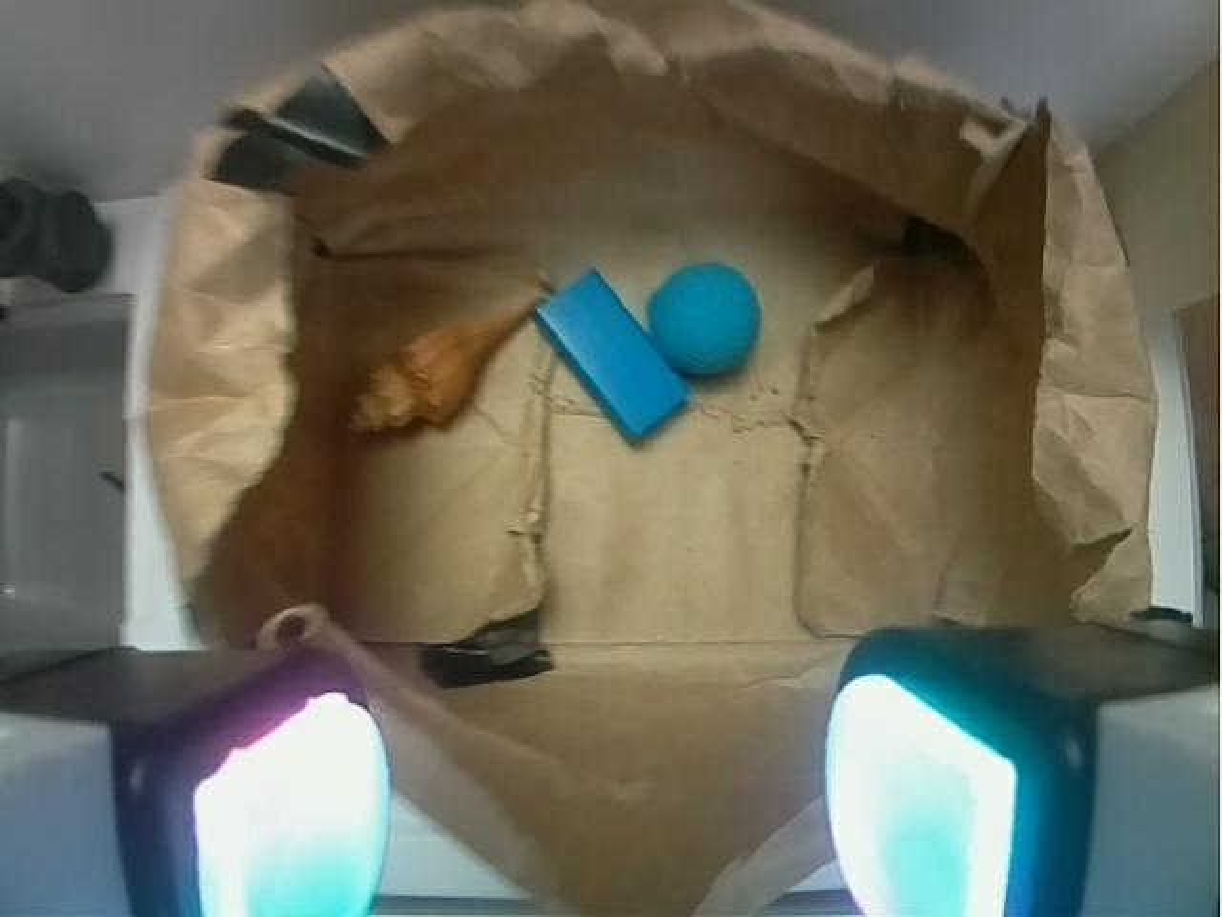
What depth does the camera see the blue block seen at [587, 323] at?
About 23.5 cm
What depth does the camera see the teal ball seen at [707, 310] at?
About 21.5 cm
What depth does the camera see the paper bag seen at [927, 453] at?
About 24.2 cm
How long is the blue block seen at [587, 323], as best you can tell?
About 6.1 cm
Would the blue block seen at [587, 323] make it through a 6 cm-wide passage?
Yes
